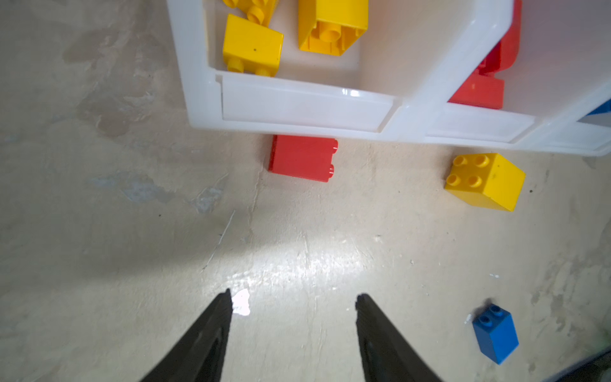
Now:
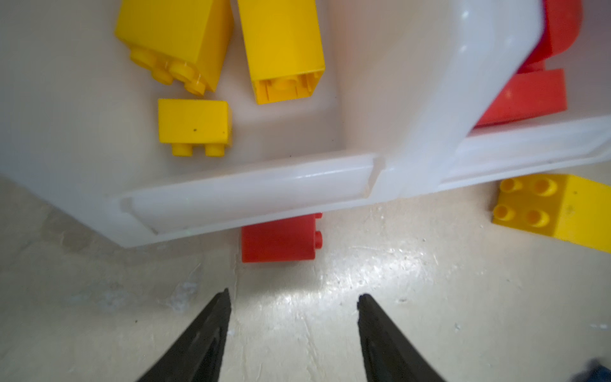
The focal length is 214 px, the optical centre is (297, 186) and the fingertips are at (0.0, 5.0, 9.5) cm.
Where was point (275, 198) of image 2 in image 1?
[319, 112]
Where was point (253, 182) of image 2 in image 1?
[314, 91]
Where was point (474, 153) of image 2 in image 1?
[449, 118]
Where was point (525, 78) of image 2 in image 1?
[483, 78]
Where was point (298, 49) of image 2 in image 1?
[351, 4]
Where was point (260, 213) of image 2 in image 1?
[304, 124]
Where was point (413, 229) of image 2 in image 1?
[394, 181]
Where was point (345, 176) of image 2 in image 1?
[373, 107]
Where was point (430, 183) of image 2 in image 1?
[420, 133]
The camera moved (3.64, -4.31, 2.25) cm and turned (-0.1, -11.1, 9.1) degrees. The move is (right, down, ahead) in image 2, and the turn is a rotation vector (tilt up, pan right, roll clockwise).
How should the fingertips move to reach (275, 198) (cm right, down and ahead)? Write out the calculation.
Same point in image 1: (319, 112)
Lens distortion: small
Without the rotation = (319, 112) rotated by (0.1, 11.1, -9.1) degrees = (349, 103)
Shift in y = 103 - 198 = -95 px
Pixels from centre = 103 - 186 = -83 px
Depth = (focal length * move down - pixels from centre * move ahead) / shift = (214 * (-4.31) - (-83) * 2.25) / (-95) = (-922.34 - (-186.75)) / (-95) = -735.59 / (-95) = 7.7 cm
Right of the camera = (x - centre x) * depth / focal length = (275 - 297) * 7.7 / 214 = -0.8 cm
Down from the camera = (y - centre y) * depth / focal length = (198 - 186) * 7.7 / 214 = 0.4 cm
From the fingertips = (right, down, depth) - fingertips = (-0.8, 0.4, 7.7) - (0.0, 5.0, 9.5) = (-0.8, -4.6, -1.8) cm
Between the fingers? no
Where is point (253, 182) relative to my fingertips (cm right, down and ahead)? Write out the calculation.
Same point in image 1: (314, 91)
Lens distortion: small, but non-square pixels can throw off triangulation
Estimated depth ~ 7.7 cm
Right of the camera = (x - centre x) * depth / focal length = (253 - 297) * 7.7 / 214 = -1.6 cm
Down from the camera = (y - centre y) * depth / focal length = (182 - 186) * 7.7 / 214 = -0.1 cm
From the fingertips = (right, down, depth) - fingertips = (-1.6, -0.1, 7.7) - (0.0, 5.0, 9.5) = (-1.6, -5.1, -1.8) cm
Between the fingers? no
